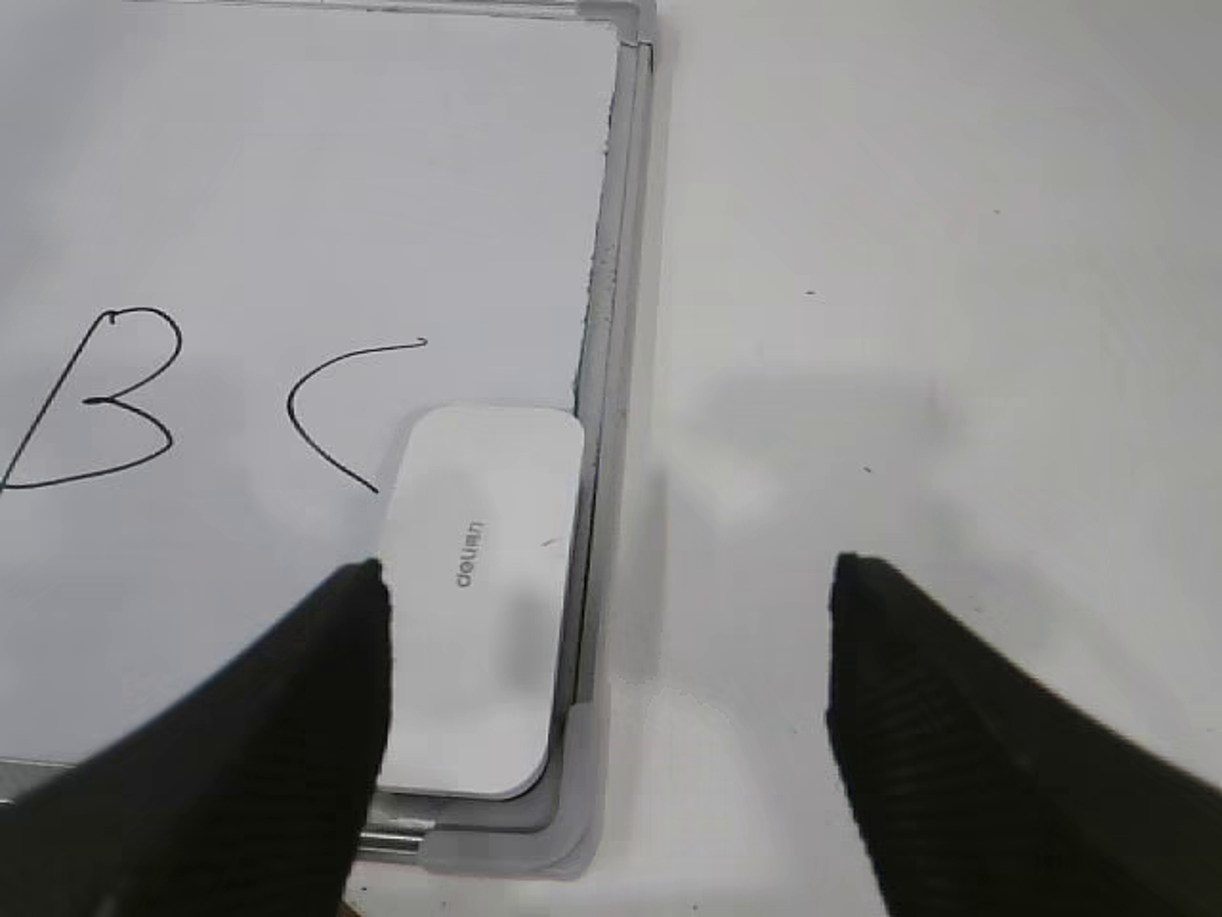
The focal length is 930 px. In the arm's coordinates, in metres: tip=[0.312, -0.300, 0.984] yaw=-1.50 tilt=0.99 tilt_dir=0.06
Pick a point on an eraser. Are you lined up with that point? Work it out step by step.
Eraser: at (480, 591)
Going straight down, the gripper lands at: (583, 848)
Offset right in the picture ≈ -0.033 m
Offset up in the picture ≈ 0.070 m
Picture right, in the arm's axes = (cos(yaw), sin(yaw)) = (cos(-1.50), sin(-1.50)) = (0.071, -0.997)
Picture up, in the arm's axes = (-sin(yaw), cos(yaw)) = (0.997, 0.071)
Move = offset right × picture right + offset up × picture up = -0.033 × (0.071, -0.997) + 0.070 × (0.997, 0.071) = (0.067, 0.038) m
Goal = tip + move = (0.312, -0.300) + (0.067, 0.038) = (0.379, -0.262) m
Length of the move = √(0.067² + 0.038²) = 0.077 m
Lined up (within 0.02 m)? 0.077 ≥ 0.02, so no
